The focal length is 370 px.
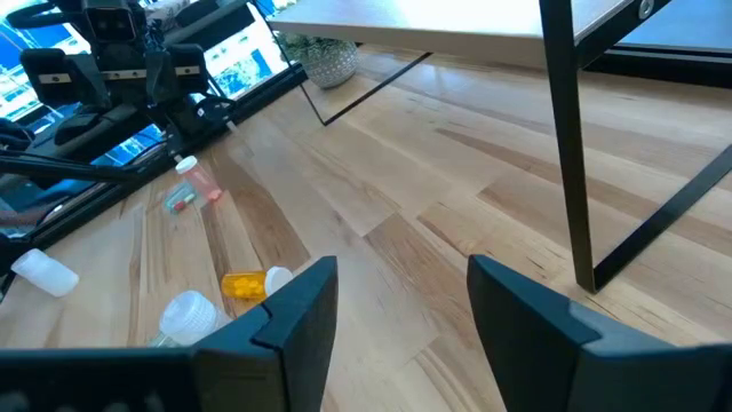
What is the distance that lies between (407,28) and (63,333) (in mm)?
471

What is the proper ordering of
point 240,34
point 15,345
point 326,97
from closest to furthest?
point 15,345, point 326,97, point 240,34

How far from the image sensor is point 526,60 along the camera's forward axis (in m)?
0.14

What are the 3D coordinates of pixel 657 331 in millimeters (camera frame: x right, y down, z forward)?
(141, 62, 181)

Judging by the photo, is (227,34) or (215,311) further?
(227,34)

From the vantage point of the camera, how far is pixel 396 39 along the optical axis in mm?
210

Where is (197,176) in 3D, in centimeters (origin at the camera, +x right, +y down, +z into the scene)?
(-23.8, -4.0, 49.9)

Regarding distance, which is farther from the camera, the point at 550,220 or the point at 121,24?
the point at 121,24

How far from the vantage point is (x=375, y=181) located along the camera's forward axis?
0.36 metres

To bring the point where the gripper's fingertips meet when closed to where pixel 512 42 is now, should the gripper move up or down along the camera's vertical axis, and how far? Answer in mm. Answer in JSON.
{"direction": "up", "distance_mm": 80}

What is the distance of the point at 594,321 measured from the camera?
67 millimetres

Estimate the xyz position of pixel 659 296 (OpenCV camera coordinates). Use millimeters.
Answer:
(150, 47, 192)

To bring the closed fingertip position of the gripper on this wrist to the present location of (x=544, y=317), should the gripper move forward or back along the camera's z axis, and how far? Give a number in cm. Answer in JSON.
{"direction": "back", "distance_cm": 4.1}

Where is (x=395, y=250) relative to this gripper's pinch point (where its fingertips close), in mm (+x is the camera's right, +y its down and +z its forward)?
(7, 15, 179)

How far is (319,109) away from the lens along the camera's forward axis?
22.26 inches

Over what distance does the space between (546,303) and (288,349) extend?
0.165 ft

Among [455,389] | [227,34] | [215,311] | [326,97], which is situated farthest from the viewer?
[227,34]

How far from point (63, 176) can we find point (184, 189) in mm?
220

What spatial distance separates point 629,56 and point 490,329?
0.36 metres

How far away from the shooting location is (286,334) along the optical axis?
6.2 cm

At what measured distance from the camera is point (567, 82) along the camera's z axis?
128mm

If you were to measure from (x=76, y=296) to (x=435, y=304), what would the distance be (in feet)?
1.50

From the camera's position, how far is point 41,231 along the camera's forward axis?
24.56 inches

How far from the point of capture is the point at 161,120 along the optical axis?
63.2 centimetres

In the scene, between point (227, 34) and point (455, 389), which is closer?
point (455, 389)

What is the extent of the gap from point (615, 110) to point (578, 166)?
0.20m

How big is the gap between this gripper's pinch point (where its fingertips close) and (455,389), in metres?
0.13
